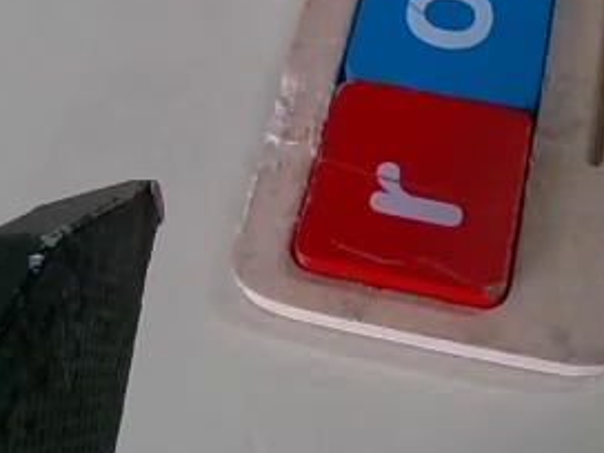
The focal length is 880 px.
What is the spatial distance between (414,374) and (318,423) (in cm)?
1.5

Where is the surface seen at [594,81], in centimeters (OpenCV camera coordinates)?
(4.7, -2.3, 13.6)

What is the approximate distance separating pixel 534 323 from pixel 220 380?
0.150 feet

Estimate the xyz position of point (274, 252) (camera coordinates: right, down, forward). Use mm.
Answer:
(-4, 3, 129)

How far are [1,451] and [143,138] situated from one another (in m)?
0.08

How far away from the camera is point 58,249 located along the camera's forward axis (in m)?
0.08

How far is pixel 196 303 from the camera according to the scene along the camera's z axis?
0.14 metres

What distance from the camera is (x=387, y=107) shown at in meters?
0.13

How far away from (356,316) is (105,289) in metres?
0.05

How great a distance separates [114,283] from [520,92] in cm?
7.0

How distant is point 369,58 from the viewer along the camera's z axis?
0.441 feet

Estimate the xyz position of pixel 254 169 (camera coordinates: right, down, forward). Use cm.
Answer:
(-0.7, -0.9, 14.2)

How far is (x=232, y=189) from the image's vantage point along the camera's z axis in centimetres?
14.1

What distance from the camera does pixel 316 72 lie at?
0.14m

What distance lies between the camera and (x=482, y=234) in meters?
0.12

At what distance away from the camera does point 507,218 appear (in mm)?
124

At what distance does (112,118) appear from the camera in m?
0.15
